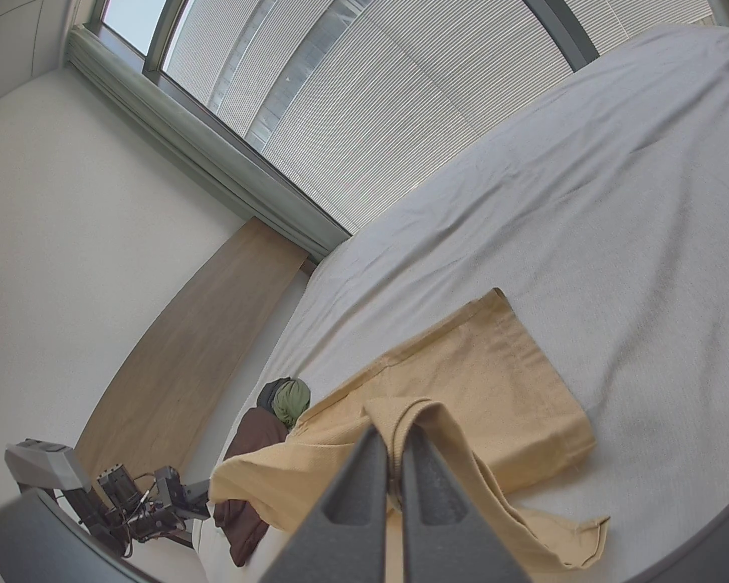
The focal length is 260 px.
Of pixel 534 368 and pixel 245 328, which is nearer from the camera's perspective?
pixel 534 368

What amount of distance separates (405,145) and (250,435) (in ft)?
3.999

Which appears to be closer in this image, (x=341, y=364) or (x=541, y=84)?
(x=341, y=364)

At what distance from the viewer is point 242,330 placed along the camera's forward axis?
43.84 inches

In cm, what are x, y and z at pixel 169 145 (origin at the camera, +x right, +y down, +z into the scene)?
(-110.5, -79.6, 113.9)

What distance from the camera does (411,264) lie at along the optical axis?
580 millimetres

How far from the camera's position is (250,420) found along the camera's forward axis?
1.981 ft

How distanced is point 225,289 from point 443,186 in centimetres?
103.5

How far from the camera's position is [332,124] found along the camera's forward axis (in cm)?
107.3

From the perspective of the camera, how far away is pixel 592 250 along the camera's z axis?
0.753 feet

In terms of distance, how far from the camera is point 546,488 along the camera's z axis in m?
0.142

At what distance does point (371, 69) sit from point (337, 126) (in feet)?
0.978

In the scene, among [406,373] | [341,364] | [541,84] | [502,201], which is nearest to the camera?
[406,373]

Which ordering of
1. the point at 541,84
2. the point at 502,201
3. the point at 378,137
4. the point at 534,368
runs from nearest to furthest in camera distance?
the point at 534,368 < the point at 502,201 < the point at 541,84 < the point at 378,137

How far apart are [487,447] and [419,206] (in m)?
0.764

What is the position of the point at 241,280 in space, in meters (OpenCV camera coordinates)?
(-0.599, -0.050, 1.212)

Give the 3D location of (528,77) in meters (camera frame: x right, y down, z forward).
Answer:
(0.623, -0.842, 0.704)

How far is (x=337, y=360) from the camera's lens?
575mm

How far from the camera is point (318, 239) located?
1.408 meters

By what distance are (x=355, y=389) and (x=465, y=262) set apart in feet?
0.927

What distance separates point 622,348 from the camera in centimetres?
15.3

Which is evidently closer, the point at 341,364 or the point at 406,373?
the point at 406,373

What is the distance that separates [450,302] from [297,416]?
403 mm
